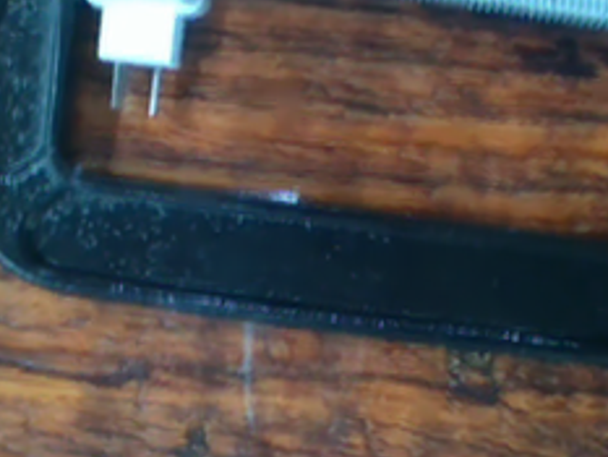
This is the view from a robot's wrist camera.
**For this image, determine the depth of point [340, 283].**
approximately 0.412 m

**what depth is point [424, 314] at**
approximately 0.413 m

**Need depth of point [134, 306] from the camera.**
approximately 0.427 m

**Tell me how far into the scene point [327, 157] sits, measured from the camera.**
approximately 0.423 m

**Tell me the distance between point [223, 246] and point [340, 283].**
approximately 0.043 m

